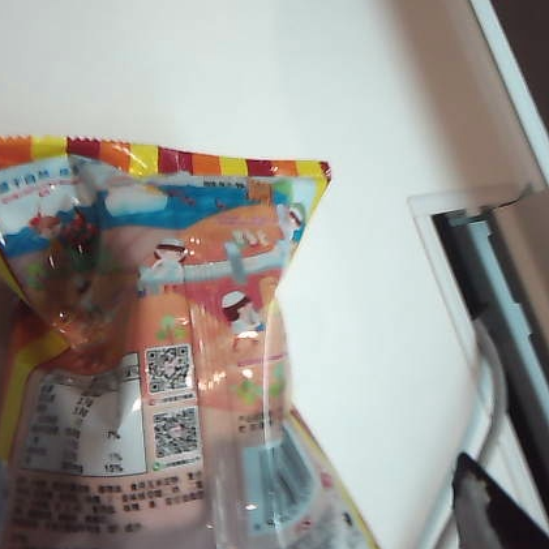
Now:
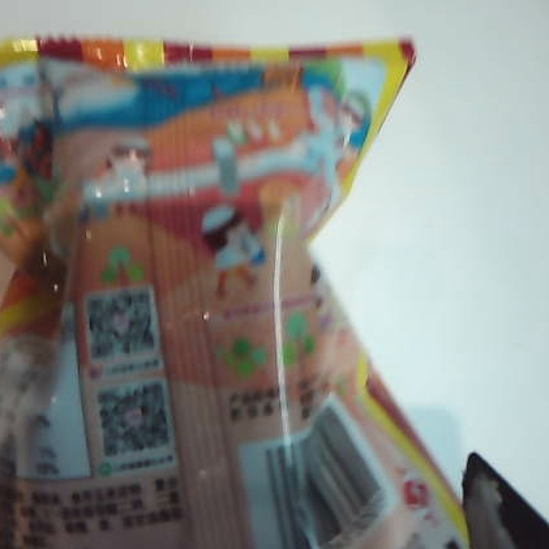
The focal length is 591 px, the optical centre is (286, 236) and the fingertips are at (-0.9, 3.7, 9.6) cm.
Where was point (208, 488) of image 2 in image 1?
[222, 478]
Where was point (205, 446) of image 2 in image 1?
[221, 450]
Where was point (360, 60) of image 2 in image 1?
[300, 179]
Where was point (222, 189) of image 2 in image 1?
[234, 279]
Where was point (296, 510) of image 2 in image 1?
[273, 490]
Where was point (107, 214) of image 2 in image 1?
[158, 292]
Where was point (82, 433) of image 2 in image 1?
[142, 442]
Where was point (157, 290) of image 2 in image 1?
[193, 346]
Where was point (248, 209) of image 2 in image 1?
[252, 294]
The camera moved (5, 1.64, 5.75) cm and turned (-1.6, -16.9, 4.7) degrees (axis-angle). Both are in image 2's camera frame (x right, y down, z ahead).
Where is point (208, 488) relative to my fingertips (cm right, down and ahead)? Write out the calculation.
Match in image 1: (222, 478)
Lens distortion: small
With the camera's turn undone = (222, 478) rotated by (1.6, 16.9, -4.7) degrees = (417, 460)
Parallax in x = 417 − 208 = 209 px
Pixels from centre = 417 − 286 = 131 px
Depth = (focal length × move right − pixels from centre × move ahead) / parallax = (591 × 5 − 131 × 5.75) / 209 = (2955 − 753.25) / 209 = 2201.75 / 209 = 10.5 cm
Right of the camera = (x − centre x) × depth / focal length = (208 − 286) × 10.5 / 591 = -1.4 cm
Down from the camera = (y − centre y) × depth / focal length = (488 − 236) × 10.5 / 591 = 4.5 cm
Offset = (right, down, depth) − fingertips = (-1.4, 4.5, 10.5) − (-0.9, 3.7, 9.6) = (-0.5, 0.8, 0.9) cm
Would the fingertips close on that exact spot? maybe
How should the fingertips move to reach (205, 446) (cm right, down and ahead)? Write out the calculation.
Match in image 1: (221, 450)
Lens distortion: small
With the camera's turn undone = (221, 450) rotated by (1.6, 16.9, -4.7) degrees = (414, 432)
Parallax in x = 414 − 205 = 209 px
Pixels from centre = 414 − 286 = 128 px
Depth = (focal length × move right − pixels from centre × move ahead) / parallax = (591 × 5 − 128 × 5.75) / 209 = (2955 − 736) / 209 = 2219 / 209 = 10.6 cm
Right of the camera = (x − centre x) × depth / focal length = (205 − 286) × 10.6 / 591 = -1.5 cm
Down from the camera = (y − centre y) × depth / focal length = (446 − 236) × 10.6 / 591 = 3.8 cm
Offset = (right, down, depth) − fingertips = (-1.5, 3.8, 10.6) − (-0.9, 3.7, 9.6) = (-0.6, 0.1, 1.0) cm
Would the fingertips close on that exact spot? maybe
